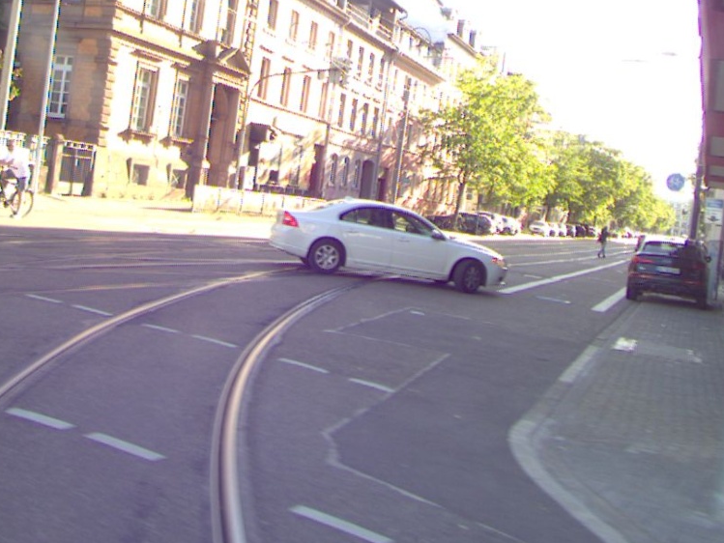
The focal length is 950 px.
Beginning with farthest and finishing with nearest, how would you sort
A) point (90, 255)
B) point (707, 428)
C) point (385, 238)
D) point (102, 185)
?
point (102, 185)
point (385, 238)
point (90, 255)
point (707, 428)

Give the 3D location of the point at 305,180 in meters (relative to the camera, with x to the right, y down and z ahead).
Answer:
(-3.23, -4.95, 53.40)

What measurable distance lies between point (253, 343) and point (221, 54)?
109 feet

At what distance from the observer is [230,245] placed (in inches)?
833

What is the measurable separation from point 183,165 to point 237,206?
2895mm

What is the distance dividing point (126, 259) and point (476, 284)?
23.9 feet

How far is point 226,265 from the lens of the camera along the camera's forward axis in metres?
16.7

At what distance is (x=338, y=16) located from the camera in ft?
177

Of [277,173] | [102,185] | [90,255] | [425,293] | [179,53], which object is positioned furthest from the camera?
[277,173]

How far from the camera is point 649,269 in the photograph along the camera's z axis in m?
24.2

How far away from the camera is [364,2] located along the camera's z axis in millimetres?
59629

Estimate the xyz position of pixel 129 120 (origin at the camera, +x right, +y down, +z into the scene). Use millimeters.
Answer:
(-8947, -5550, 35460)

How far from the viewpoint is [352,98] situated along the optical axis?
58.4 metres

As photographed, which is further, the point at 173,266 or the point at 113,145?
the point at 113,145

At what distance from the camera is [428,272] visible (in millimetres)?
18815

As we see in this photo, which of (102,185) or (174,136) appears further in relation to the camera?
(174,136)

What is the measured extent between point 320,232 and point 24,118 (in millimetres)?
21548

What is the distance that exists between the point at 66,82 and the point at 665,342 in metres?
26.4

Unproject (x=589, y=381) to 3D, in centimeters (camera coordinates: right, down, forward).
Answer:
(235, 109, 1046)

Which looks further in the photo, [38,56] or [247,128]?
[247,128]

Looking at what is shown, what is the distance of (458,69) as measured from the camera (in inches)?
2707

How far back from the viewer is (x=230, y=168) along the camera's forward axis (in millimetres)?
43110

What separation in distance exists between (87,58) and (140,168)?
4795mm
